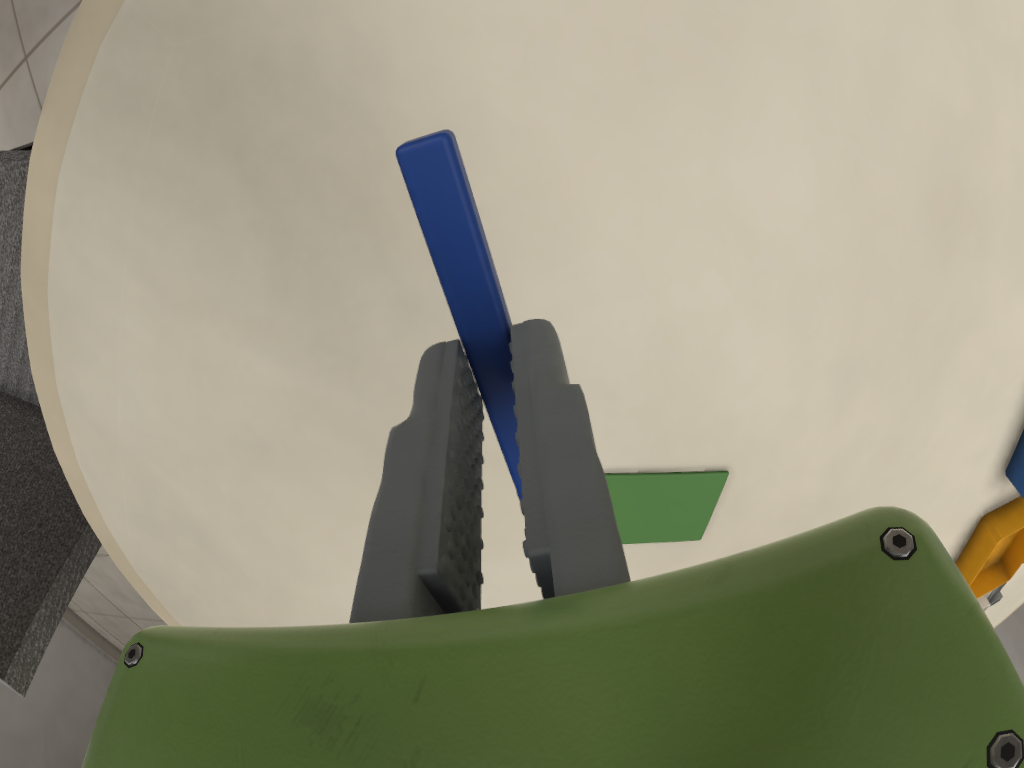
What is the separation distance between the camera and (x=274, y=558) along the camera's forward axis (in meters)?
0.410

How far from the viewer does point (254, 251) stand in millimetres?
249

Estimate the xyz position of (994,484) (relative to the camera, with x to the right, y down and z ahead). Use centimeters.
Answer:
(55.5, 11.6, 37.8)

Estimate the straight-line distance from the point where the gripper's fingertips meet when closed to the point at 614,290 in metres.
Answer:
0.139

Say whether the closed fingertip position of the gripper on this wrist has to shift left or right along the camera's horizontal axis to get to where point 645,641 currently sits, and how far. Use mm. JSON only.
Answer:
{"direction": "right", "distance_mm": 17}

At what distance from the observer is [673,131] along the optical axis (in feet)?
0.706

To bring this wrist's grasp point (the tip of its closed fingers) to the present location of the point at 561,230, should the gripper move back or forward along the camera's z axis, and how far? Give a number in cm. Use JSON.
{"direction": "forward", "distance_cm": 10.1}

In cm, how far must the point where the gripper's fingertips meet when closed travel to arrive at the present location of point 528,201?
12.1

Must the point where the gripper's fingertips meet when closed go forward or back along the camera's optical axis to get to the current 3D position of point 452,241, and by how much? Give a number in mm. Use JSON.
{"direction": "back", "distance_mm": 35}

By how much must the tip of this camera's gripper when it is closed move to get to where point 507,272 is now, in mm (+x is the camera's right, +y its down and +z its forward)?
(2, -45, 114)

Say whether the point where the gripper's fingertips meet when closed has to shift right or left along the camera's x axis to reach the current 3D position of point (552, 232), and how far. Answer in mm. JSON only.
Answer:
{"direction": "right", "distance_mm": 25}

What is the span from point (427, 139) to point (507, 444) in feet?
0.281

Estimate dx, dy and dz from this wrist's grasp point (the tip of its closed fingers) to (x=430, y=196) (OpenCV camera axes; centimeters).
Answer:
(-1.3, -2.7, -4.2)

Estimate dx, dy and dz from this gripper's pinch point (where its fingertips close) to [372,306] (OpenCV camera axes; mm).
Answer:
(-73, -29, 125)

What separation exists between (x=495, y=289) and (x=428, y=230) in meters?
0.021

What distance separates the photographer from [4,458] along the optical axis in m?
0.516

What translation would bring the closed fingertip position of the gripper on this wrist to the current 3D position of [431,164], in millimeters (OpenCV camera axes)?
(-12, -33, -46)

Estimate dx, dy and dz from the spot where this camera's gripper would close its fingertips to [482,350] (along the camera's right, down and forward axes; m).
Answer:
(-0.003, 0.005, -0.019)

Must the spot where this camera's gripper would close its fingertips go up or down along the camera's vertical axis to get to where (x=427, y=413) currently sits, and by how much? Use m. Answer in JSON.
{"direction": "down", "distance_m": 0.020}
